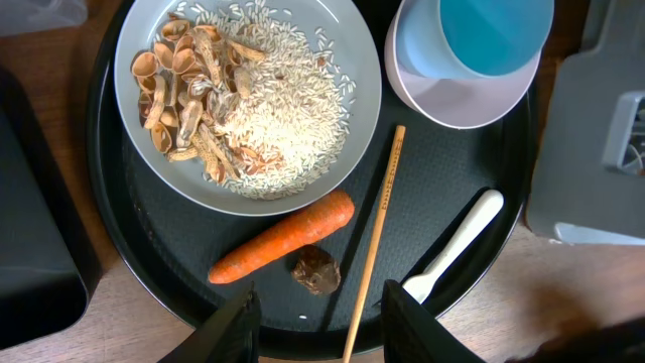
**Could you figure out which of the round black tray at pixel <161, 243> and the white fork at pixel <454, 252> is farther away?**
The white fork sits farther back.

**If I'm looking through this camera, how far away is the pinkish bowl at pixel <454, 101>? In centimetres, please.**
Depth: 25.8 cm.

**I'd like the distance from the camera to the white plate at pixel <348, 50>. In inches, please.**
About 10.1 in from the camera.

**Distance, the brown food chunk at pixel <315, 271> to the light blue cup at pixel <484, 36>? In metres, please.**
Approximately 0.208 m.

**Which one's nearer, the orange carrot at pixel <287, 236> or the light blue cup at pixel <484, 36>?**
The light blue cup, it seems.

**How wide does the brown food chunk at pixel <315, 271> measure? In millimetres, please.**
The brown food chunk at pixel <315, 271>: about 43 mm.

